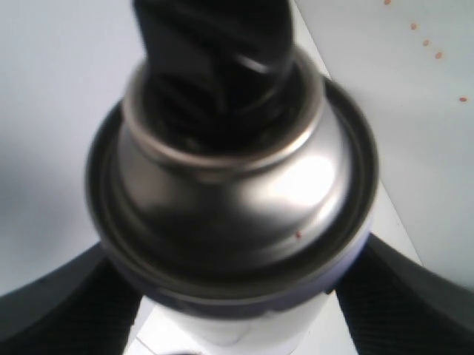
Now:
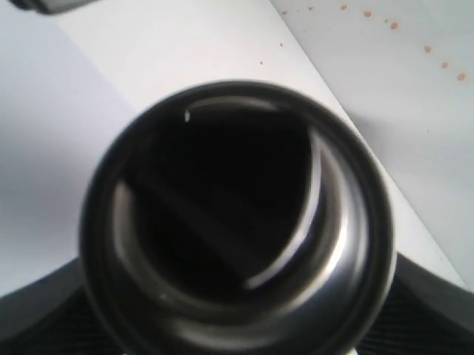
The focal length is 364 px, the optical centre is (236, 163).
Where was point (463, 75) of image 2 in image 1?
[440, 53]
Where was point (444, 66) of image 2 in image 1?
[425, 44]
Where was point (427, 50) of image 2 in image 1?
[413, 28]
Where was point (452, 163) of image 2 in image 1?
[419, 137]
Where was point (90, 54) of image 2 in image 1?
out of view
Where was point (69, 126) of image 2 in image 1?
[106, 41]
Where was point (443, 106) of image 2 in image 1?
[418, 82]
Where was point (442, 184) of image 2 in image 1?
[408, 156]
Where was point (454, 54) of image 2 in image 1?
[435, 34]
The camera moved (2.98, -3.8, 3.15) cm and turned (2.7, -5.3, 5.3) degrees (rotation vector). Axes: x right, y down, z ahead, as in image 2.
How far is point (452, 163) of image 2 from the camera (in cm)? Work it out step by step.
In image 1: (419, 137)
Lens distortion: small
With the camera's turn undone = (419, 137) rotated by (-2.7, 5.3, -5.3) degrees = (460, 134)
Disparity in y = 134 - 163 = -29 px
Pixels from centre = 134 - 163 = -29 px
Depth = (focal length * move down - pixels from centre * move ahead) / disparity = (364 * (-3.8) - (-29) * 3.15) / (-29) = (-1383.2 - (-91.35)) / (-29) = -1291.85 / (-29) = 44.5 cm
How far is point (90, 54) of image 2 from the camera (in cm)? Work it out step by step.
In image 1: out of view, so can't triangulate
Depth by eye: about 23.6 cm
